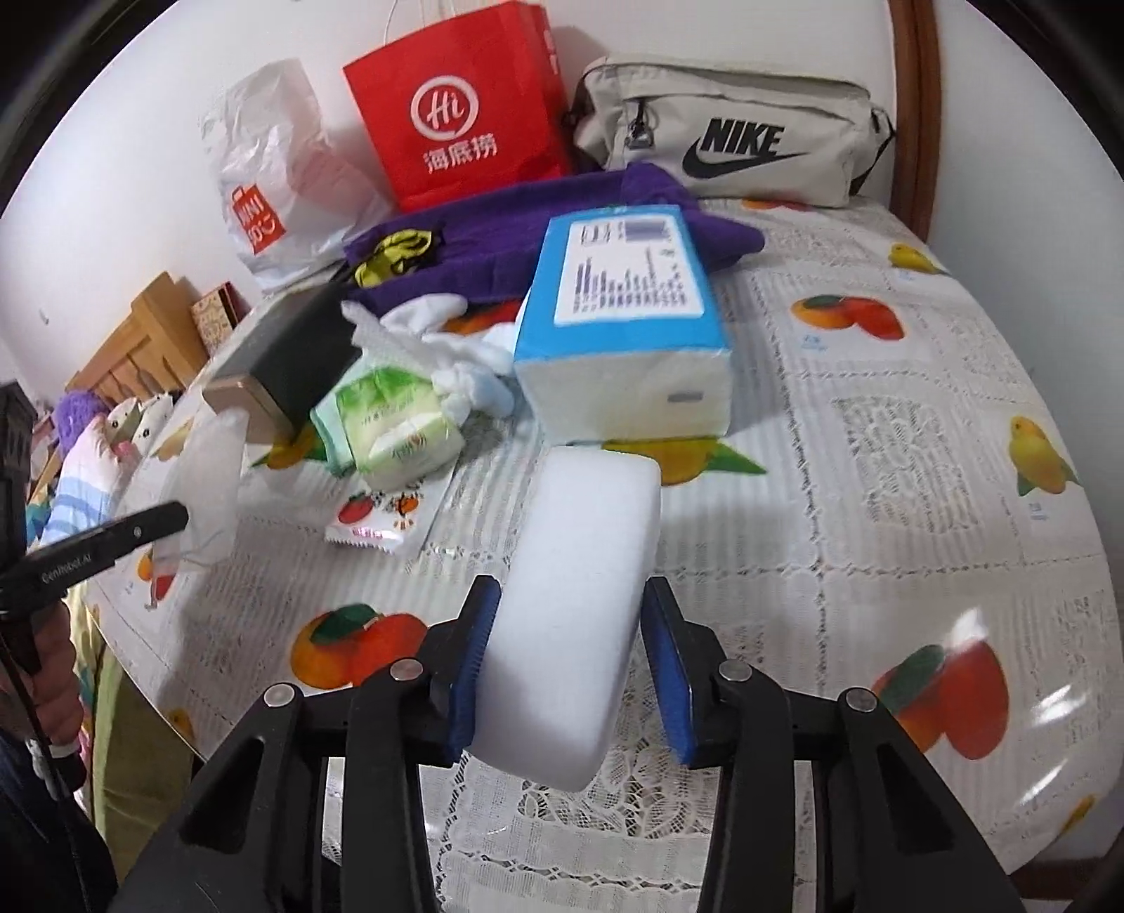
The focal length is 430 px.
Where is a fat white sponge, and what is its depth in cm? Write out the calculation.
Location: (580, 598)
Endpoints: (501, 599), (637, 632)
Size in the image = sqrt((637 - 501)^2 + (632 - 599)^2) = 140 px
True size ≈ 3.1 cm
Distance from the camera = focal length * true size / size in the image = 430 * 3.1 / 140 = 9.5 cm
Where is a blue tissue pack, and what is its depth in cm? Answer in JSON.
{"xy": [622, 331], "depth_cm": 16.6}
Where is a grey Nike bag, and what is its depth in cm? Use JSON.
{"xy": [731, 134], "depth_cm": 32.0}
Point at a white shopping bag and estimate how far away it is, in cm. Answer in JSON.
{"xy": [275, 176], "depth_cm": 33.4}
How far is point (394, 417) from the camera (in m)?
0.203
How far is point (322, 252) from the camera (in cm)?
44.5
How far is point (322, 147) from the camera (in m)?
0.367
